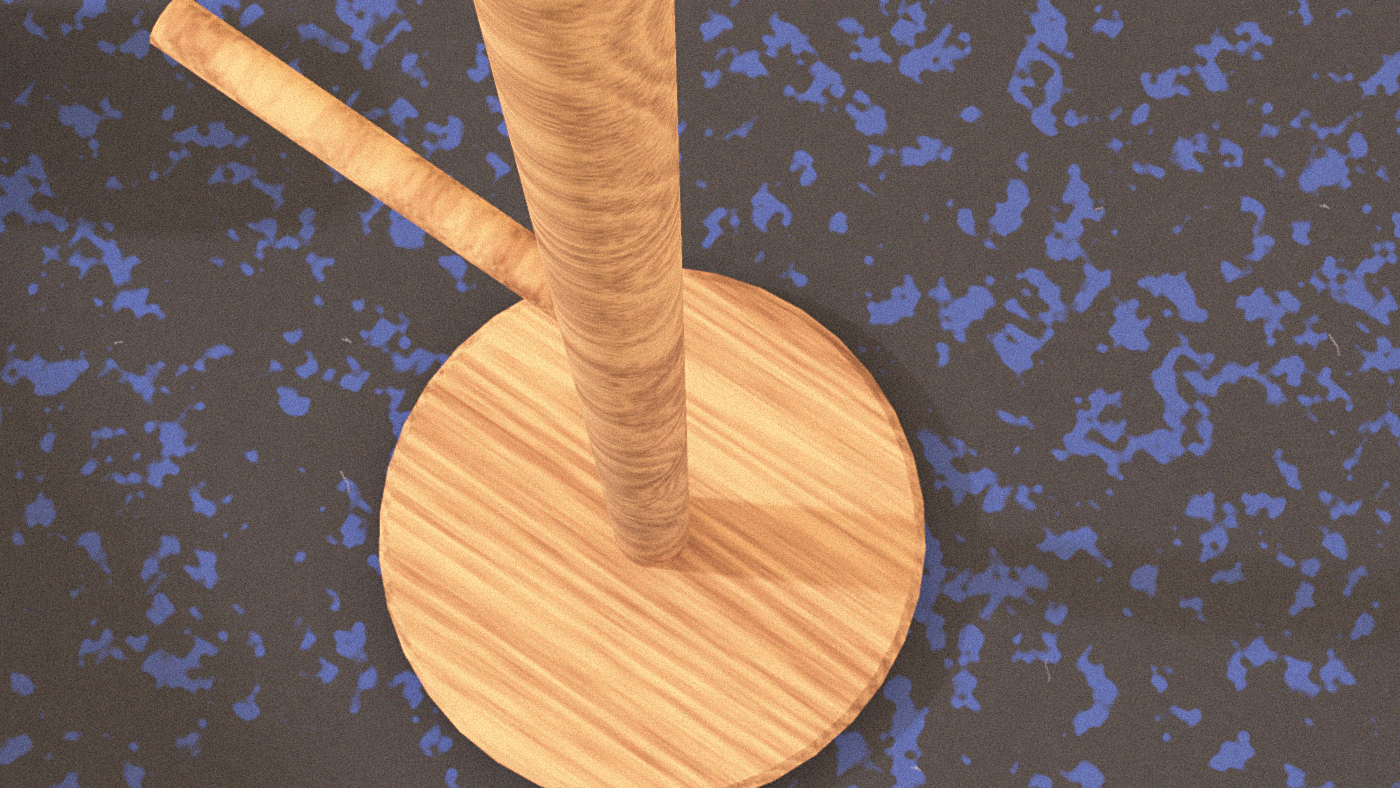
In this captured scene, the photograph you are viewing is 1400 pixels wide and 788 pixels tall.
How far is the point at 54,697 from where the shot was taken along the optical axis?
634 mm

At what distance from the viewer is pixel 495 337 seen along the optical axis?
2.097 ft

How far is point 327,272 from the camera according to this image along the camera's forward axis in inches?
25.87

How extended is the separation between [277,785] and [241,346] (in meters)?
0.12

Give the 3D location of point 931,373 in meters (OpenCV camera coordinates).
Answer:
(0.064, -0.006, 0.651)

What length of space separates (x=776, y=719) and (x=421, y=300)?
15.2 centimetres

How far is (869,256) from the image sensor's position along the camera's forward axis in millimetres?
658

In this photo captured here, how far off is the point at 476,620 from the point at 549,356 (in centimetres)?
7.4

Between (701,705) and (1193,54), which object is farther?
(1193,54)

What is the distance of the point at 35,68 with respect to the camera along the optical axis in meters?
0.67

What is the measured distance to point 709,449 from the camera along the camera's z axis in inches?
24.93

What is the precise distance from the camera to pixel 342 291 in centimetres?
65.6

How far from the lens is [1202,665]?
0.64m

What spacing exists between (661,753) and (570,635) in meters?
0.04

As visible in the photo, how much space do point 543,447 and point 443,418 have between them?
0.092 feet

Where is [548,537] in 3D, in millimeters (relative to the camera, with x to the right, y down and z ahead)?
(-40, 38, 629)

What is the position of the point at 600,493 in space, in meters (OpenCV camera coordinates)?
(-0.027, 0.027, 0.631)

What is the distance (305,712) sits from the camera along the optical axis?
633 mm

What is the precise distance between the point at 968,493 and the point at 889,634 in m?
0.05
